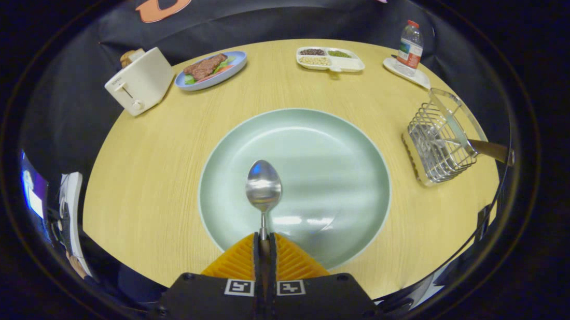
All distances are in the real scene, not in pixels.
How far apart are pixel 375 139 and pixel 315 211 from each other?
0.463ft

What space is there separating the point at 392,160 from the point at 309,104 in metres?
0.16

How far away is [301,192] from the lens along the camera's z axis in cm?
17.3

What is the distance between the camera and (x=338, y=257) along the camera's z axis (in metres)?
0.12

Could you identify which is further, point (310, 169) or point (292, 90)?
point (292, 90)

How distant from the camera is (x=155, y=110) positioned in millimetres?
295

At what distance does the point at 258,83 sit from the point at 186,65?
0.39m

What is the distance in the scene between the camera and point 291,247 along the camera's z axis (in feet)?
0.37

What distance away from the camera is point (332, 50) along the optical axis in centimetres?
35.6

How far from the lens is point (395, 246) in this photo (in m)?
0.13

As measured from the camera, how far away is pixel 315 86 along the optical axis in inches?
10.89

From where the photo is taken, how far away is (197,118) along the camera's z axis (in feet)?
0.85

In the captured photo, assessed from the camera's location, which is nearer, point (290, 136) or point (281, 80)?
point (290, 136)

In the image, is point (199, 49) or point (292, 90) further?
point (199, 49)

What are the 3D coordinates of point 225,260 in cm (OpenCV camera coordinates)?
(-3.8, 7.7, 8.7)

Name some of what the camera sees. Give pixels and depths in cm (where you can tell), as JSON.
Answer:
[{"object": "white divided tray", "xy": [330, 59], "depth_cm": 30.8}, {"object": "water bottle", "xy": [410, 46]}, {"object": "round wooden table", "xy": [152, 181], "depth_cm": 20.0}, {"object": "wire cutlery holder", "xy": [435, 145]}, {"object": "wooden-handled utensil", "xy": [489, 149]}, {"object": "metal spoon", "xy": [263, 187], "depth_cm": 16.6}]

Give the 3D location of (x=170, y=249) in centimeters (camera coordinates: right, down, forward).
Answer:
(-14.6, 13.3, 14.6)

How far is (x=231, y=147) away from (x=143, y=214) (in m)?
0.19
